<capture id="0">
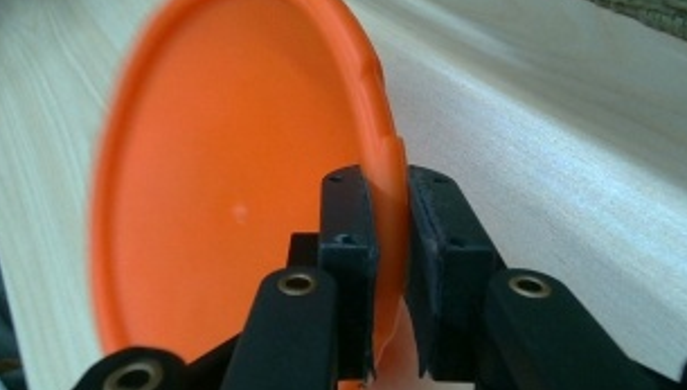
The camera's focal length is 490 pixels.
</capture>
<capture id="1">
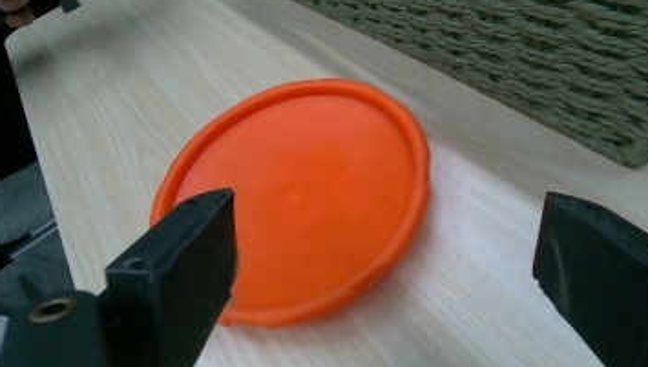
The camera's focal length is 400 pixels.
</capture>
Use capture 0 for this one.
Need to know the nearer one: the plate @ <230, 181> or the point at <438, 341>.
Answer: point at <438, 341>
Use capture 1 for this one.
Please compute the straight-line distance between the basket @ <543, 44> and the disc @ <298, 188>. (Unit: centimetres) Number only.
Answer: 14.0
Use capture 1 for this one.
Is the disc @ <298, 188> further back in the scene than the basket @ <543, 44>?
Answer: yes
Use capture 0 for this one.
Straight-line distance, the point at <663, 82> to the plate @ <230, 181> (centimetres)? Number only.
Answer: 14.1
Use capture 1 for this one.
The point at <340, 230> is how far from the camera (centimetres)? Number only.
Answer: 19.7
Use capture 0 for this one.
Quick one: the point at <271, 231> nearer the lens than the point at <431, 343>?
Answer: no
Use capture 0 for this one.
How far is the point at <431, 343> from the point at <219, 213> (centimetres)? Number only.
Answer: 11.3
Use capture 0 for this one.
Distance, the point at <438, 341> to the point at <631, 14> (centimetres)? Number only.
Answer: 13.9
